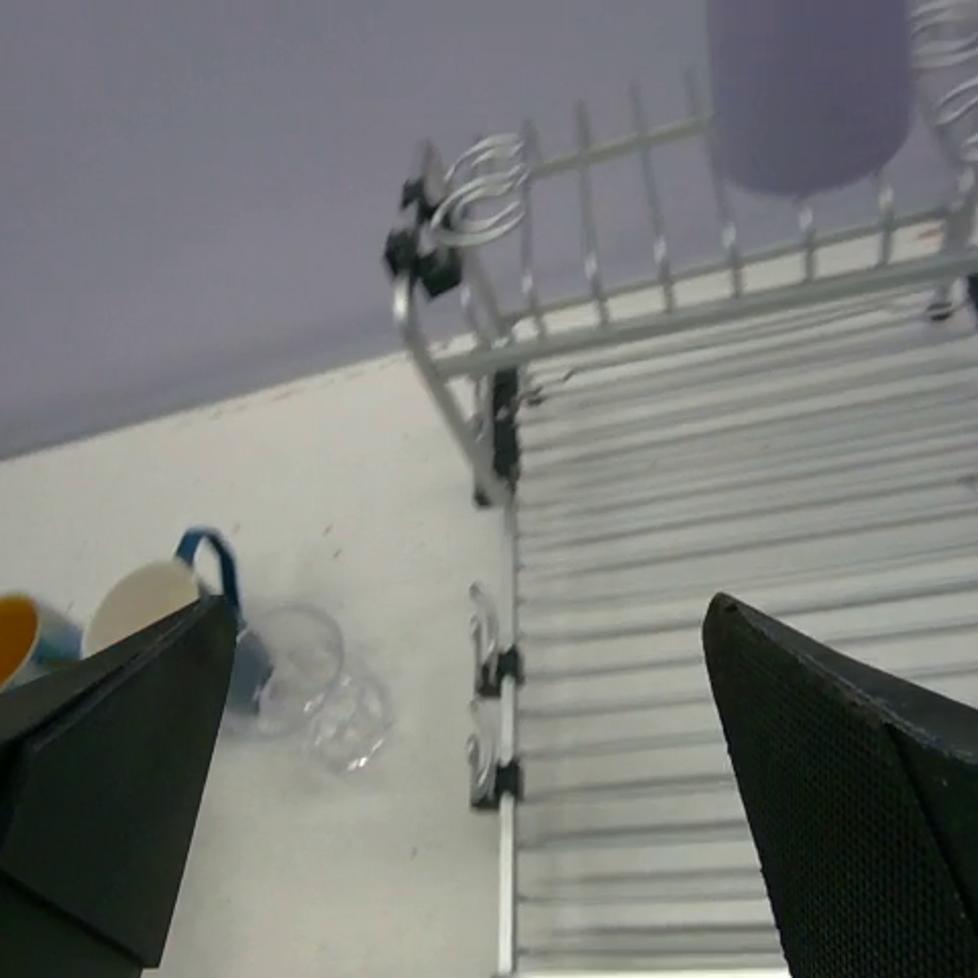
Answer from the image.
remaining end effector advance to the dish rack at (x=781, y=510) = 24.4 cm
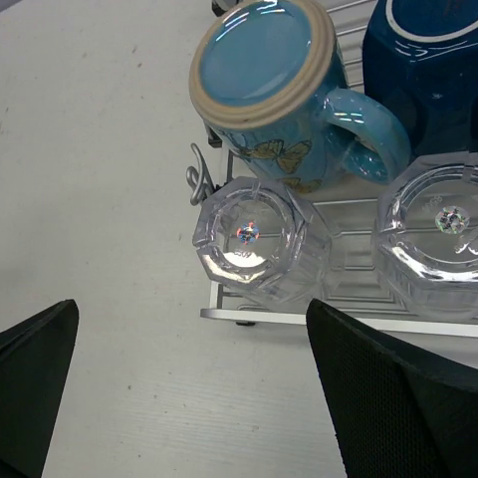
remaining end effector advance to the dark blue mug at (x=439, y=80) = 8.9 cm
